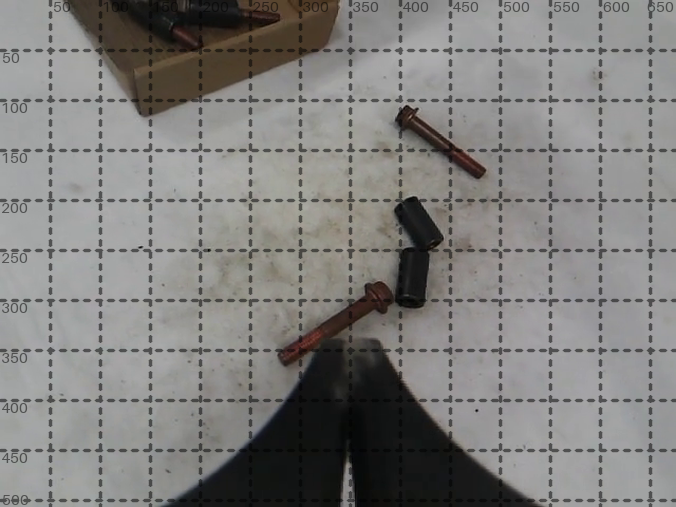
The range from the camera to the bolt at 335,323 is 29.5 cm.
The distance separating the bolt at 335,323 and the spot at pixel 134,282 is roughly 11.4 cm.
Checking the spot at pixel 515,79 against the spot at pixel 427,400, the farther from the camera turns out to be the spot at pixel 515,79.
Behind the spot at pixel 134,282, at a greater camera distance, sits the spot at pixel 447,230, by 5.7 cm.
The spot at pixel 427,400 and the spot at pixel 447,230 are 11.2 cm apart.
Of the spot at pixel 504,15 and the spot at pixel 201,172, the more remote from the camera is the spot at pixel 504,15.
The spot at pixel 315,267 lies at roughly 31.7 cm from the camera.
